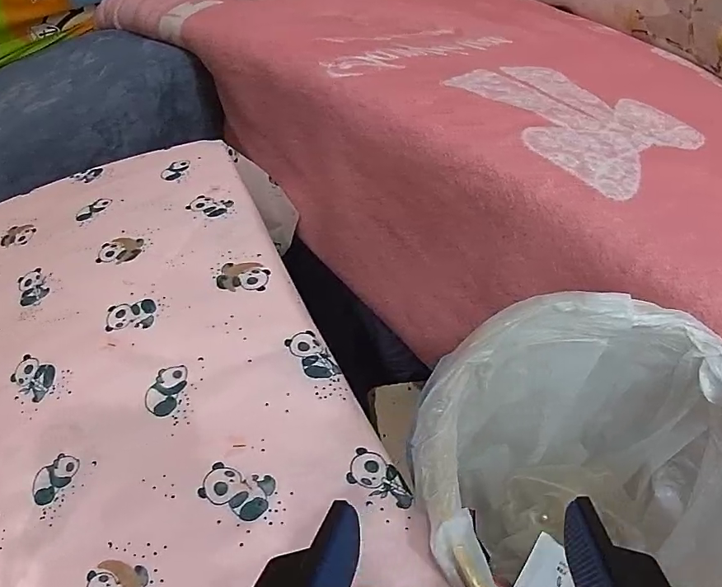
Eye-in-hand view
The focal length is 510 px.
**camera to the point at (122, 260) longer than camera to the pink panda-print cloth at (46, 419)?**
Yes

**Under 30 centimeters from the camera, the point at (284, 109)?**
No

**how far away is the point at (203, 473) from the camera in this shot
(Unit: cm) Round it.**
It's roughly 23 centimeters from the lens.

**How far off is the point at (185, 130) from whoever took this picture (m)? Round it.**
Its depth is about 0.72 meters.

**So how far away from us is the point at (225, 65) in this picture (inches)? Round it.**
It's 23 inches away.

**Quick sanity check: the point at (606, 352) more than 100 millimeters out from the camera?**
Yes

